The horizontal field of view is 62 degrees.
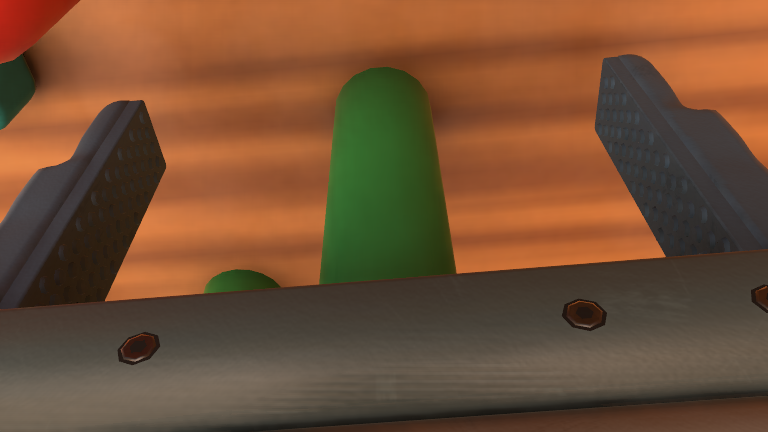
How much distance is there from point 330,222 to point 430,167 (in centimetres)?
2.8

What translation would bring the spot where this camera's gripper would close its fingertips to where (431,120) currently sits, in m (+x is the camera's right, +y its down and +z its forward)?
(0.015, 0.000, 0.010)

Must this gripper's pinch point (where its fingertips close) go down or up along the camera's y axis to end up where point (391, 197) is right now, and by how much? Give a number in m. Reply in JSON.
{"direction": "down", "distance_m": 0.022}

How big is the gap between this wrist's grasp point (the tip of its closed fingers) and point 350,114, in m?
0.007

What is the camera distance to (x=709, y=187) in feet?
0.36

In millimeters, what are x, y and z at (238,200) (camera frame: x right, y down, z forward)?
(-47, -5, 207)

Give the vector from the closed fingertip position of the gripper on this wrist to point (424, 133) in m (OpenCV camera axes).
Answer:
(0.012, 0.005, -0.003)

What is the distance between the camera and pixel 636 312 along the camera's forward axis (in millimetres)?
71

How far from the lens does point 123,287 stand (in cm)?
22.9

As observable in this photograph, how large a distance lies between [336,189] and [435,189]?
22 mm

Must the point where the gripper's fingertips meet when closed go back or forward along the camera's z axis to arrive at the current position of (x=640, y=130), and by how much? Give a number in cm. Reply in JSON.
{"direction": "back", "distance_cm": 3.0}

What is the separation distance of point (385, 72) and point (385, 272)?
81mm

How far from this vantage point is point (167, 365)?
0.233 ft

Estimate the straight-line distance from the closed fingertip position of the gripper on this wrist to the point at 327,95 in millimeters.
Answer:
28

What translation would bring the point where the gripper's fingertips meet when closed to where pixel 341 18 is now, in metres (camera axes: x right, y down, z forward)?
(-0.009, -0.027, 0.010)

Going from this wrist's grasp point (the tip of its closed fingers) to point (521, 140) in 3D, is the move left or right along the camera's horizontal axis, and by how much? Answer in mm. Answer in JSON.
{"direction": "right", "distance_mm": 44}

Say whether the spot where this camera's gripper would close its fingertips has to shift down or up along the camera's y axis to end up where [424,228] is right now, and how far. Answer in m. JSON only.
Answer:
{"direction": "down", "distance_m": 0.028}

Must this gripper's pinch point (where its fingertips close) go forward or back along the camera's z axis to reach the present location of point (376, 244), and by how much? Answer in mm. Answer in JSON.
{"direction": "back", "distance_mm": 43}

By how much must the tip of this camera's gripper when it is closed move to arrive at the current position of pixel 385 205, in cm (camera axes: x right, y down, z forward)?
(0.3, 2.3, -3.3)

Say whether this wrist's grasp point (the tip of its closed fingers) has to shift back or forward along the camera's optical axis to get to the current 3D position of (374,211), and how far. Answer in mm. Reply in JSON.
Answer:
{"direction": "back", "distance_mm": 35}
